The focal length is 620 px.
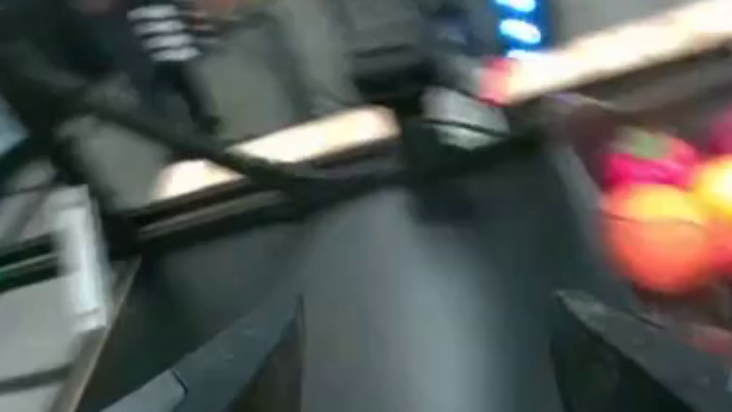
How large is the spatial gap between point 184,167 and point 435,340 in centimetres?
54.6

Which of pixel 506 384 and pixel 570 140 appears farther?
pixel 570 140

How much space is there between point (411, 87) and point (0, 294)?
0.592 metres

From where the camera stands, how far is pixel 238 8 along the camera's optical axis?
197.0 cm

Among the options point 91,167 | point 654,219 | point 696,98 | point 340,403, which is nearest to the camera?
point 654,219

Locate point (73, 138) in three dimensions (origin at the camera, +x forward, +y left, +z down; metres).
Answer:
(0.711, 0.328, -0.075)

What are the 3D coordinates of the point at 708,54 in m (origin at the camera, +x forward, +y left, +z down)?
(0.695, -0.386, -0.171)

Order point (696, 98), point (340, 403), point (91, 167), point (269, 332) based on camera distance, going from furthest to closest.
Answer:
1. point (91, 167)
2. point (696, 98)
3. point (340, 403)
4. point (269, 332)

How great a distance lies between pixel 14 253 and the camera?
0.833 metres

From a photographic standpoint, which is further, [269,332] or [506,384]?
[506,384]

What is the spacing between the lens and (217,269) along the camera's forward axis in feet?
2.219

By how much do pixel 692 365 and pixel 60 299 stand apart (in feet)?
2.575

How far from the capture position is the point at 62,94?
26.58 inches

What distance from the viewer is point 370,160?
0.737 m

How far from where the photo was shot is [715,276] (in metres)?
0.423

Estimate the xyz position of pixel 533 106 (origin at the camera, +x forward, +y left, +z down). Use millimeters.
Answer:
(712, -192, -114)

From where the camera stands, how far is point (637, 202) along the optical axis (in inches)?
17.20

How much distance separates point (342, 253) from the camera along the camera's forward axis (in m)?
0.622

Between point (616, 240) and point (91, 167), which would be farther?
point (91, 167)

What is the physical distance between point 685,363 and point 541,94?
2.260ft

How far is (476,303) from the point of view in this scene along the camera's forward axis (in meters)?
0.508

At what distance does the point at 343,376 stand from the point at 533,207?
236 mm

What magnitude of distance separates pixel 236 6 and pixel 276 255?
1.502 metres
